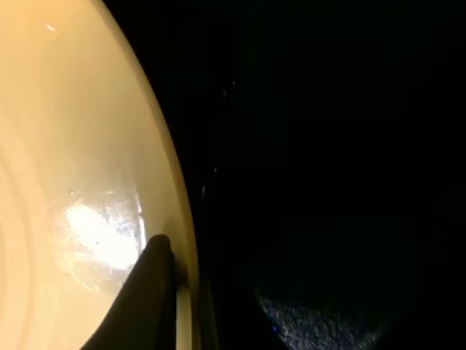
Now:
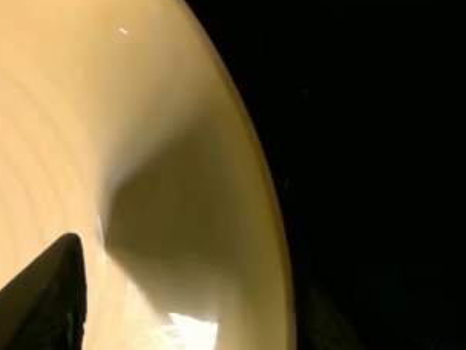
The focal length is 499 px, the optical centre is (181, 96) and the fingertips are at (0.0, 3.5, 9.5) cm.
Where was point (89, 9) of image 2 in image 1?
[25, 16]
